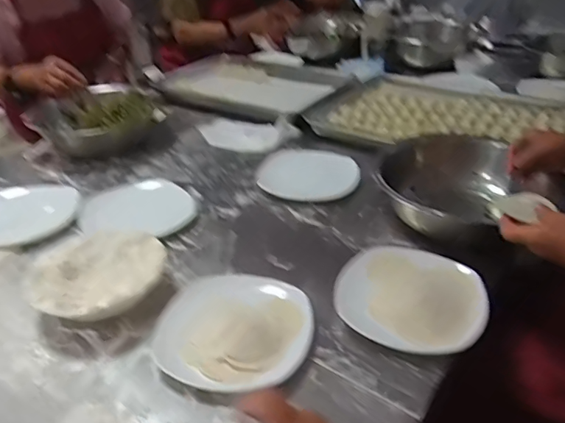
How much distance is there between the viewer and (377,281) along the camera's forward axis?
63.5cm

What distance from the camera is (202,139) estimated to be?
3.642 ft

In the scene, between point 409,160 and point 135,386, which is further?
point 409,160

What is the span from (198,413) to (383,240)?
384 millimetres

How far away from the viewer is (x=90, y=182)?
3.125 feet

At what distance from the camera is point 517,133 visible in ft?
3.53

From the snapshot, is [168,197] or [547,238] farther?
[168,197]

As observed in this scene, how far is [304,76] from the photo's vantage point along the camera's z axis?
1.47 meters

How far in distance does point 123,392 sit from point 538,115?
42.48 inches

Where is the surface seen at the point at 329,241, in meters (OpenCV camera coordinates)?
(0.075, 0.048, 0.769)

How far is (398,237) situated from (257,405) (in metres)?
0.44

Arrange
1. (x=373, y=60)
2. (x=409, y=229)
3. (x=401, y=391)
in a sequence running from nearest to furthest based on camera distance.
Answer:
(x=401, y=391) → (x=409, y=229) → (x=373, y=60)

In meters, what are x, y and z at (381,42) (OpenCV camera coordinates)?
(0.323, -0.554, 1.584)

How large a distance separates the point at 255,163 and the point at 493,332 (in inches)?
21.80

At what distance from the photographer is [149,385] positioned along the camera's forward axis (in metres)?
0.54

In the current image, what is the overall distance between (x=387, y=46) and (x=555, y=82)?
20.41 inches

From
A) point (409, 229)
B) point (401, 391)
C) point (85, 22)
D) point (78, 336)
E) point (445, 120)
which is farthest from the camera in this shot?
point (85, 22)

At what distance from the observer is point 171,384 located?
0.53 meters

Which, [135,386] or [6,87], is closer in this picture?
[135,386]

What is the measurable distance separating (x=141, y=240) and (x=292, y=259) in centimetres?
22.2

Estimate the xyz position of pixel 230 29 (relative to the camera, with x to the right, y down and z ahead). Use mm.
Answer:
(-178, -623, 1652)

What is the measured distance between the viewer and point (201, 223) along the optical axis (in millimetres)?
820

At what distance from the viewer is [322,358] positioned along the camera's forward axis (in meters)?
0.56
